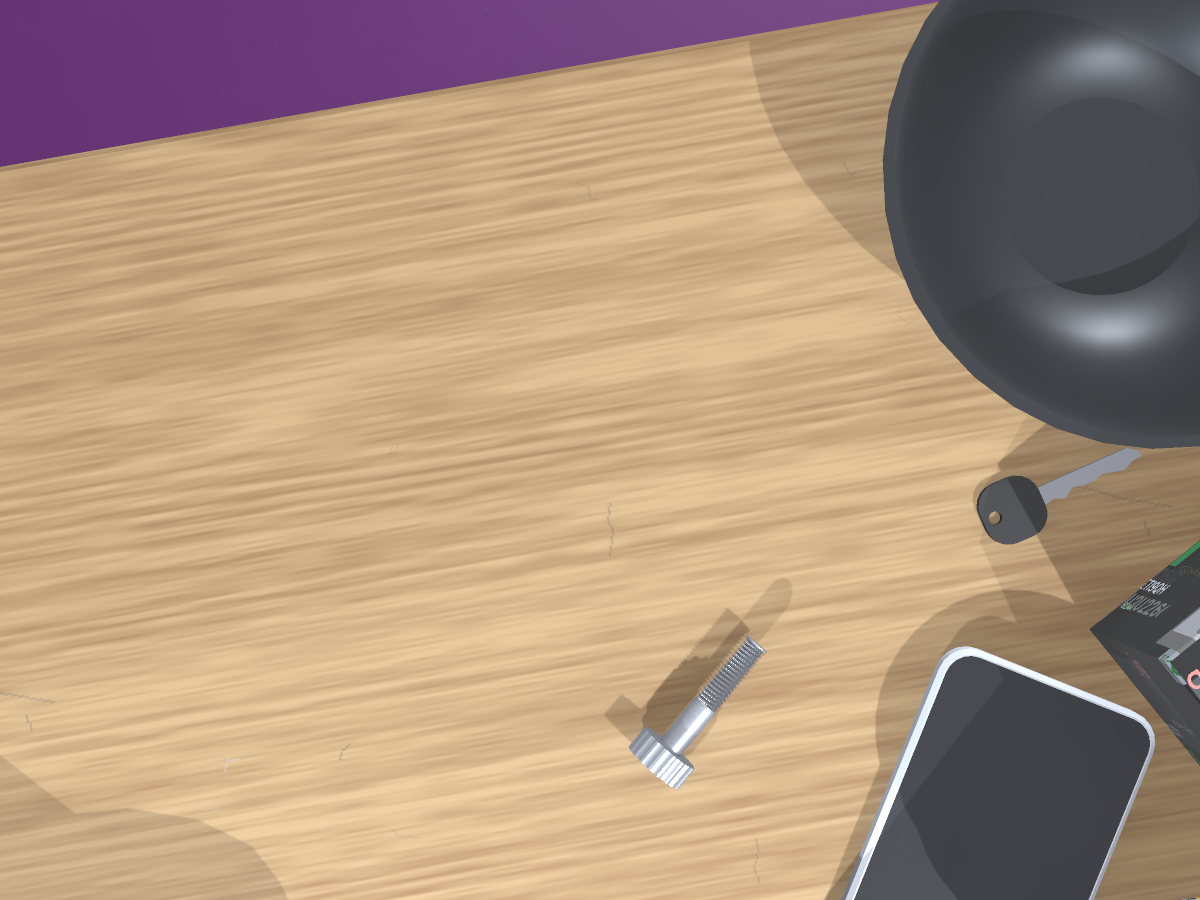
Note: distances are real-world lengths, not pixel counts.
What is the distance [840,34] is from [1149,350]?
0.131m

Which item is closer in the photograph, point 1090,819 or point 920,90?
point 920,90

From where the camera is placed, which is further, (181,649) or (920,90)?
(181,649)

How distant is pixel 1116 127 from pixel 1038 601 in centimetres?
14.4

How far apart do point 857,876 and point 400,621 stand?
15.7 cm

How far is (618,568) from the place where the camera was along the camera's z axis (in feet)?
1.707

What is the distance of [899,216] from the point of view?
47.4 cm

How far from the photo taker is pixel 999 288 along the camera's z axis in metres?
0.511

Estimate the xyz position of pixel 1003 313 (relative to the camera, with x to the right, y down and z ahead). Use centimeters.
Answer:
(11.9, -4.0, 50.7)

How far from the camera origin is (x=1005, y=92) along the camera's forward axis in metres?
0.510

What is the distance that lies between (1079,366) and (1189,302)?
0.042 meters

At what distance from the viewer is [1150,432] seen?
466 mm

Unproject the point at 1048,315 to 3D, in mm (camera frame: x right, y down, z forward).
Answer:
(134, -40, 513)

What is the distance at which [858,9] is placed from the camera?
1244mm

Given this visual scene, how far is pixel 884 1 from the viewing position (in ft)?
4.080

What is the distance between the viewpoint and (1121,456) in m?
0.517

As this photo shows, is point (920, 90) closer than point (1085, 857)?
Yes
